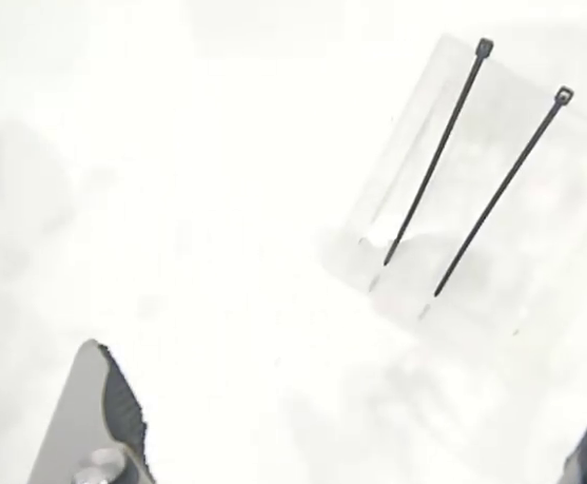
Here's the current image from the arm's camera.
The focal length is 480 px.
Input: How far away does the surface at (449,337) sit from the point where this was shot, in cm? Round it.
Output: 21 cm.
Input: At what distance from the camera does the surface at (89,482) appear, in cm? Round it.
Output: 8 cm.
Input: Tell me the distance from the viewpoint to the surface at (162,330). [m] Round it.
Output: 0.28 m.
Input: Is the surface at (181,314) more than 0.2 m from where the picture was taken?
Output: Yes.
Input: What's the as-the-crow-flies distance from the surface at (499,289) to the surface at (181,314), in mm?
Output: 169 mm.
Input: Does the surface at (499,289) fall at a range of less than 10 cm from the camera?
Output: No.
